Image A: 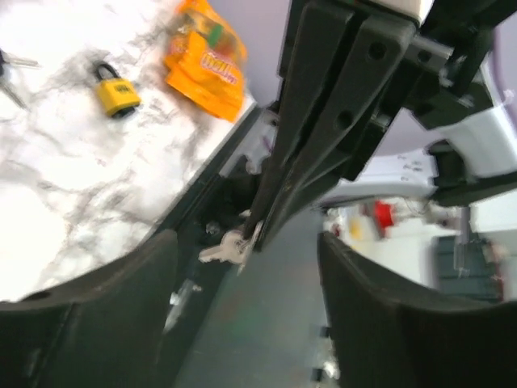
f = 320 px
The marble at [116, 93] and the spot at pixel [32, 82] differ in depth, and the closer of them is the spot at pixel [32, 82].
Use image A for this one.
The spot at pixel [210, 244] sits 50.5 cm from the camera.
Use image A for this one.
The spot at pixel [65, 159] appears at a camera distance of 34.1 cm.
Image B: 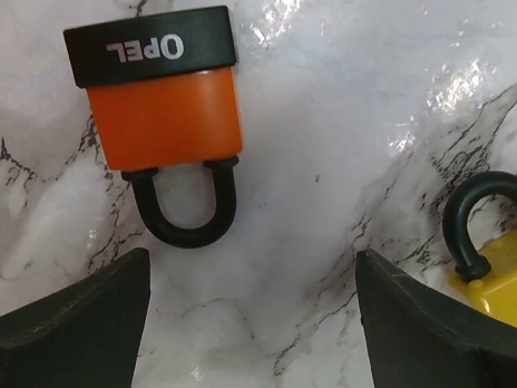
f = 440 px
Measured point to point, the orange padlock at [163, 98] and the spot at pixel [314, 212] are 6.3 cm apart.
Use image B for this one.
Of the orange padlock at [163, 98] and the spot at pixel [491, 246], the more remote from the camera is the spot at pixel [491, 246].
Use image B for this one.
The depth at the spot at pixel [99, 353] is 10.3 cm.
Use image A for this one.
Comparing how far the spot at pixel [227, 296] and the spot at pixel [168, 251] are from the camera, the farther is the spot at pixel [227, 296].
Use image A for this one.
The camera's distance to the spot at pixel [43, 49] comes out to 34.1 cm.
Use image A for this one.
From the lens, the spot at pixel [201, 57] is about 48.5 cm away.
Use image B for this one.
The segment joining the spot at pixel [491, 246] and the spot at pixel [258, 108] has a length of 9.4 cm.
